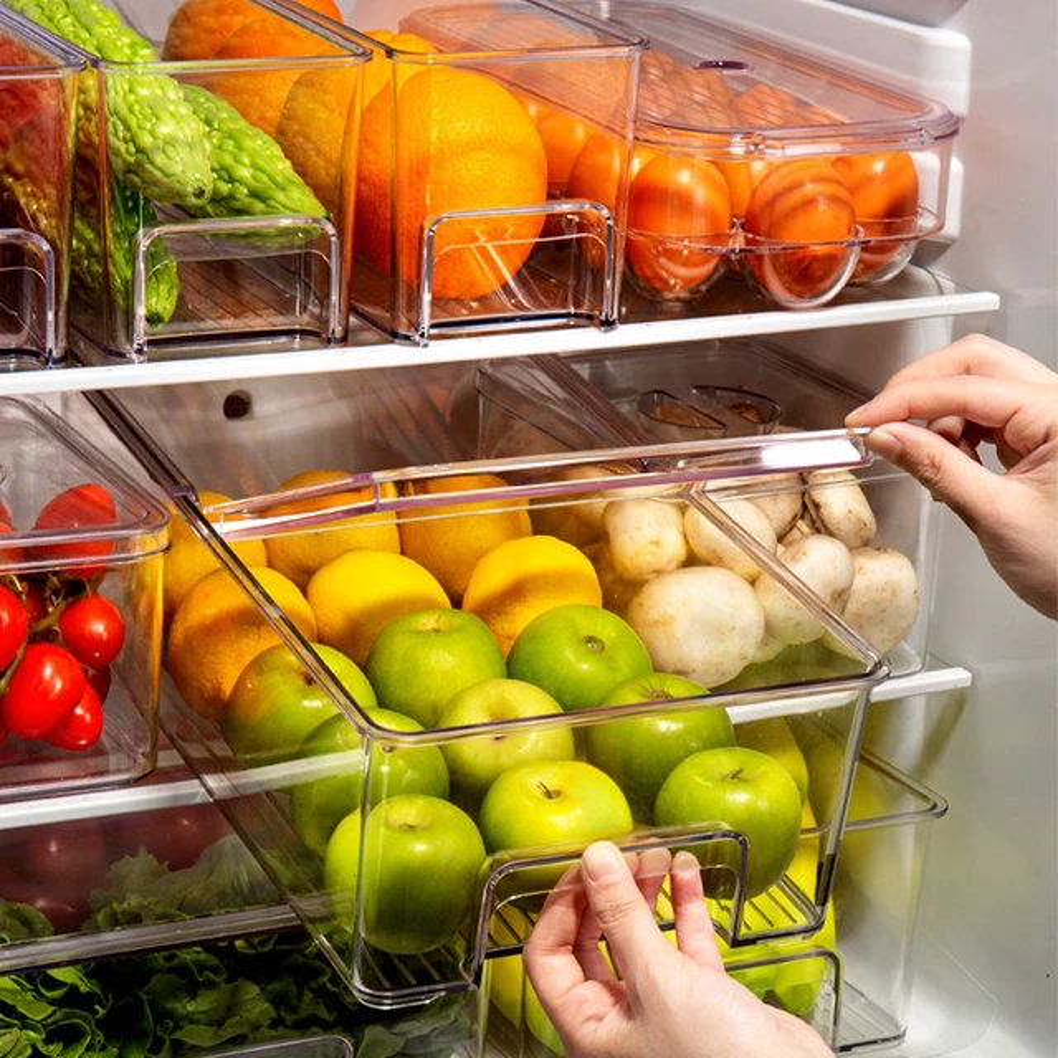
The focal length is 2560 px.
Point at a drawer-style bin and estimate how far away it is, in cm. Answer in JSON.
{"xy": [491, 711], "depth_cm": 105.3}
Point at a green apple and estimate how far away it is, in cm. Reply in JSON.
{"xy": [405, 873], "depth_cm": 101.7}
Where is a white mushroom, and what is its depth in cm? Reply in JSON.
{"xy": [698, 624], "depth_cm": 114.0}
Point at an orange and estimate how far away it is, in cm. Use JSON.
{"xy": [450, 177], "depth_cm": 110.8}
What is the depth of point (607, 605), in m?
1.170
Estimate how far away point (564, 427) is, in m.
1.290
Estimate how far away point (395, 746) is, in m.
1.001
